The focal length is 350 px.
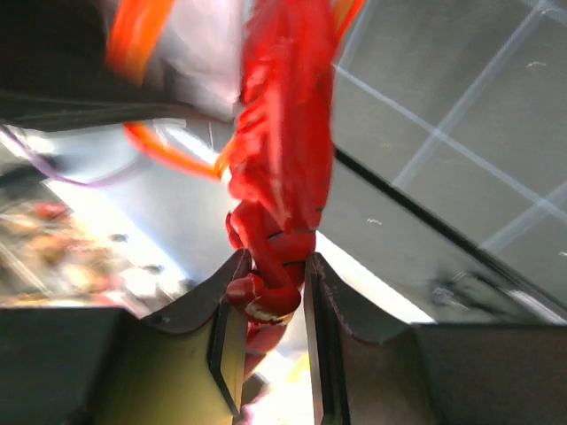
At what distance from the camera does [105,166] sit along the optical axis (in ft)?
2.282

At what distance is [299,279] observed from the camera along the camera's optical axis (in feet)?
0.441

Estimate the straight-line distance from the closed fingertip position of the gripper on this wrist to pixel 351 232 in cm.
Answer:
28.3

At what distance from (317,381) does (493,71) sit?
273 millimetres

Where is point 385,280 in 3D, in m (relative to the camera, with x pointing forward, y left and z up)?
(0.428, -0.125, -0.084)

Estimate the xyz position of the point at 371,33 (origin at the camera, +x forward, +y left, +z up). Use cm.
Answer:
(29.4, -7.4, 15.3)

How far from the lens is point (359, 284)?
1.503 feet

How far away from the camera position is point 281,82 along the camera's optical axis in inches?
4.96

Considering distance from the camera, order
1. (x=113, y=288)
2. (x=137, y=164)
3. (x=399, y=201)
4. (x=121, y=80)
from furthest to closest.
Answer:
1. (x=113, y=288)
2. (x=137, y=164)
3. (x=399, y=201)
4. (x=121, y=80)

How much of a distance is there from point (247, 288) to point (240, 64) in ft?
0.285

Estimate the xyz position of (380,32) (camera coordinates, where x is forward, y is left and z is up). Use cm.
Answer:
(29.0, -8.1, 15.2)

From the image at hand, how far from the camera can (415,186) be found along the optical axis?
345 mm

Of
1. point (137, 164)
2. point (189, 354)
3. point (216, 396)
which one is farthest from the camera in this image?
point (137, 164)

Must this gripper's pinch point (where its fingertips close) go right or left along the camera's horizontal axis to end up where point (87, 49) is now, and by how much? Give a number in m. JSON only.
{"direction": "left", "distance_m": 0.049}

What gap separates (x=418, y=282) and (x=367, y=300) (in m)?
0.348

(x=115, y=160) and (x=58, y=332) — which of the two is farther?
(x=115, y=160)

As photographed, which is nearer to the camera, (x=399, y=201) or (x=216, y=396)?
(x=216, y=396)

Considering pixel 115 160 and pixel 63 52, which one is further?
pixel 115 160

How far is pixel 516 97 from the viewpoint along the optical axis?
26.1 cm

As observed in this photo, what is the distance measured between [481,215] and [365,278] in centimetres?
16.8

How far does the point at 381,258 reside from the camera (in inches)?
16.26

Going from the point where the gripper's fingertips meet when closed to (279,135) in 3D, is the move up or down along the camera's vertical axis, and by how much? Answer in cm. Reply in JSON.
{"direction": "up", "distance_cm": 4.6}

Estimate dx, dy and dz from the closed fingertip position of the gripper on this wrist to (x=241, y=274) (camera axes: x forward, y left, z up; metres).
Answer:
(-0.040, 0.011, -0.002)

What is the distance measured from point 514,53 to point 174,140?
42.9cm

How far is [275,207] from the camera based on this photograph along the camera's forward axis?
12.9cm

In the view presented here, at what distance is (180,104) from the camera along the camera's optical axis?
119 millimetres
